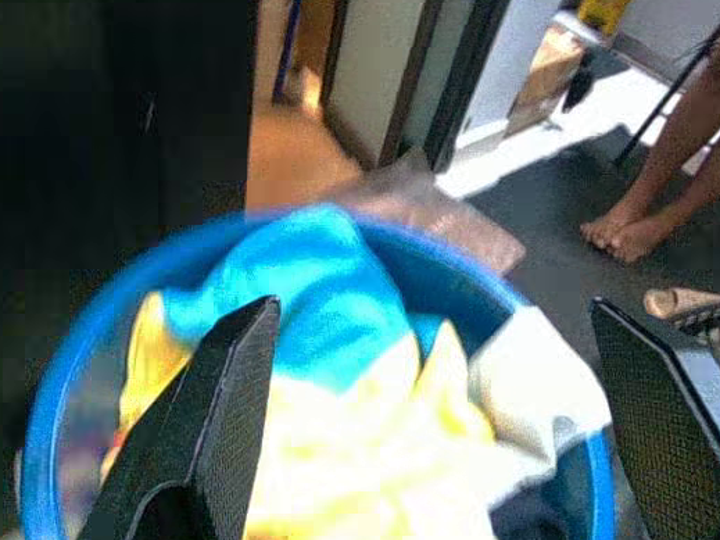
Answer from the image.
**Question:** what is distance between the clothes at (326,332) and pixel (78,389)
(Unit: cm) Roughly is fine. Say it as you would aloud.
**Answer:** sixteen centimetres

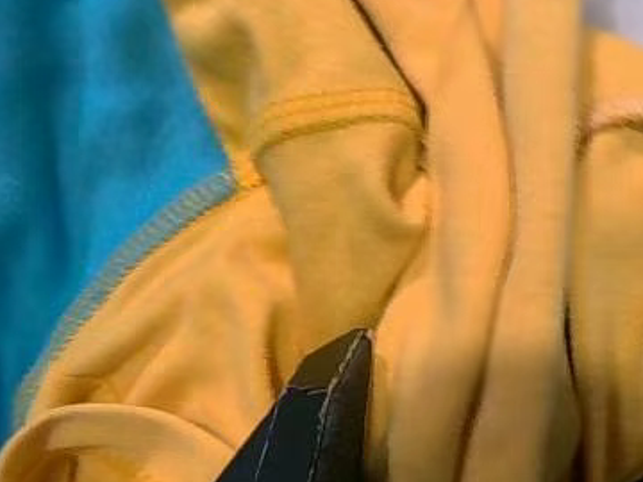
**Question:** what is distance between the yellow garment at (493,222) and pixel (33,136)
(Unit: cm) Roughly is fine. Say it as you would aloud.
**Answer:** eight centimetres

